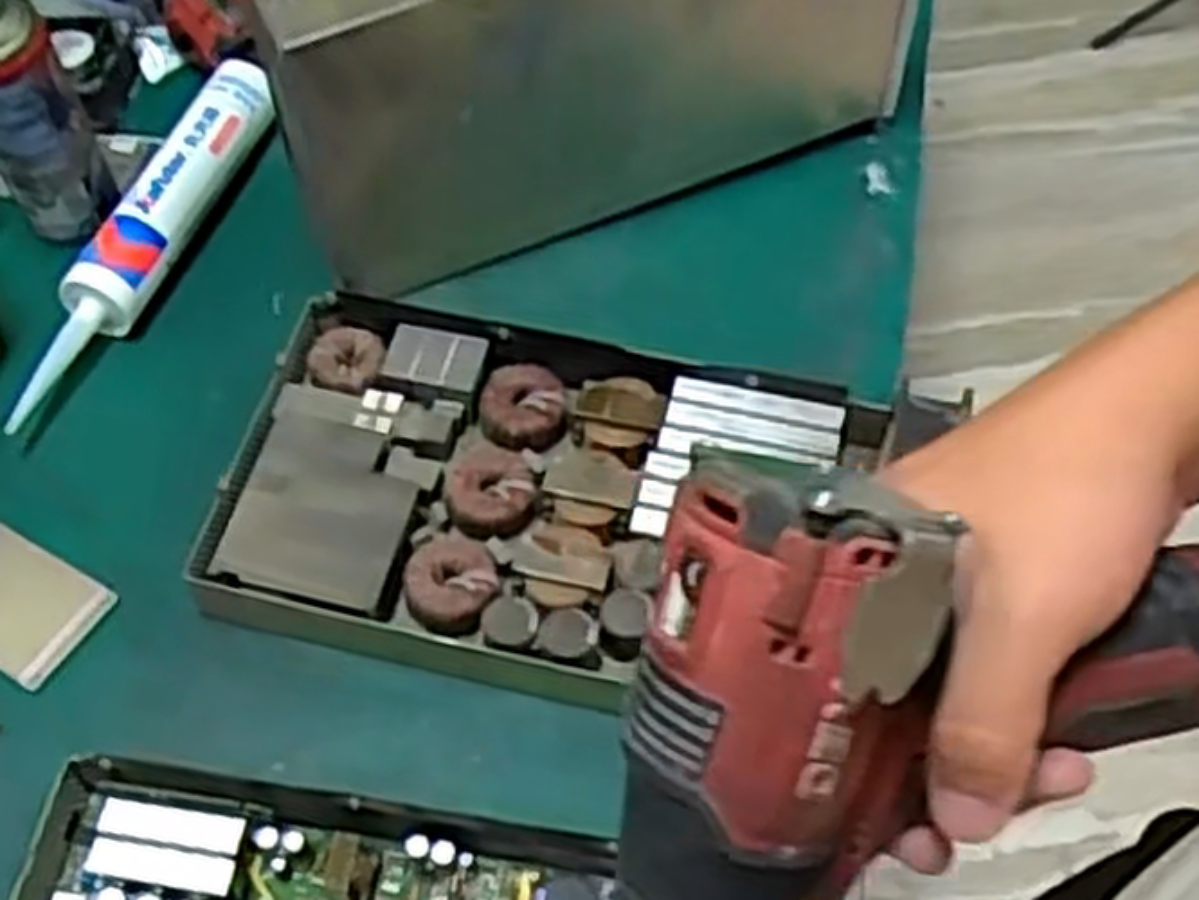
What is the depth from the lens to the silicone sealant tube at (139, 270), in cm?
89.1
